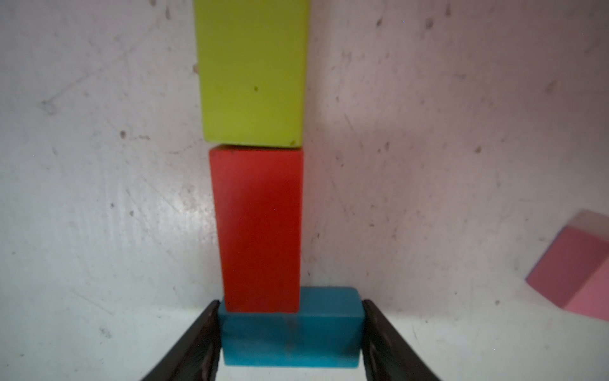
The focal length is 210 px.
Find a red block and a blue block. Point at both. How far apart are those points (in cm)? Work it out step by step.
Red block: pixel (260, 227), depth ≈ 7.5 cm
Blue block: pixel (289, 343), depth ≈ 8.9 cm
Gap across the image ≈ 4.8 cm
Depth gap = 8.9 − 7.5 = 1.4 cm
Distance = √(gap across the image² + depth gap²) = √(4.8² + 1.4²) = 5.0 cm
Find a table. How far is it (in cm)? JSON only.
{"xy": [98, 231], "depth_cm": 9.0}
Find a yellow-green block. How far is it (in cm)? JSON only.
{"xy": [252, 72], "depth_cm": 6.1}
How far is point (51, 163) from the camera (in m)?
0.08
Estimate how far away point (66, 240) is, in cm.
9.1
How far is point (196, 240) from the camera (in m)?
0.09
